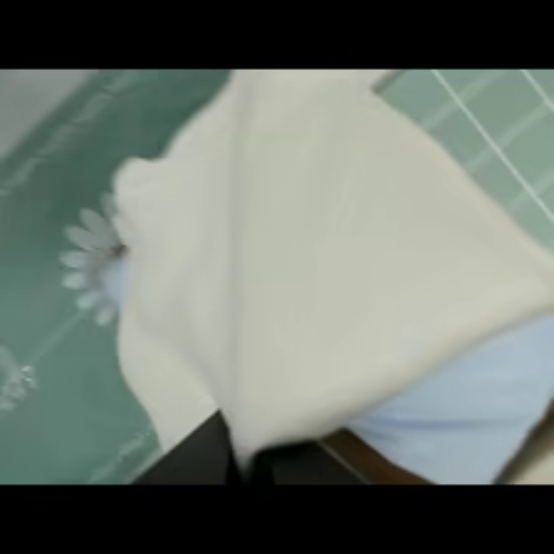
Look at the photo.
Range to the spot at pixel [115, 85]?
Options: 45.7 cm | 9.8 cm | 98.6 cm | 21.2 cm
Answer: 45.7 cm
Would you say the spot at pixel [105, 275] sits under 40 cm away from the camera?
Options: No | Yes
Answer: No
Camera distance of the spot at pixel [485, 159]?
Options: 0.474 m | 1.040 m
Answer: 0.474 m
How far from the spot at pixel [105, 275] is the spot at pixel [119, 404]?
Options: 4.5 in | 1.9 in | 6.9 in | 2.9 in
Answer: 4.5 in
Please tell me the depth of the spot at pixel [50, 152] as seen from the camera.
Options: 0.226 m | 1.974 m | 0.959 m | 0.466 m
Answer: 0.466 m
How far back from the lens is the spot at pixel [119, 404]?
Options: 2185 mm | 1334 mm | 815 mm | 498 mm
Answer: 498 mm
